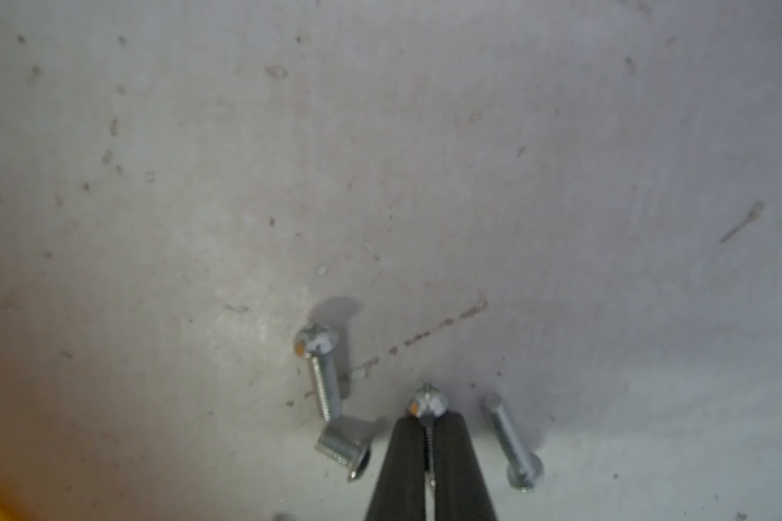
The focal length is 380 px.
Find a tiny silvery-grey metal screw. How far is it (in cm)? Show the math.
Position in the image: (524, 463)
Opposite edges: (500, 396), (531, 490)
Size in pixels = √((531 - 500)² + (490 - 396)²) = 99 px
True size ≈ 2.8 cm
Distance from the camera = focal length · true size / size in pixels = 380 · 2.8 / 99 = 10.7 cm
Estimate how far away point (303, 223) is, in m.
0.08
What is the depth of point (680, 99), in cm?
8.1
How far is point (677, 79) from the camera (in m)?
0.08
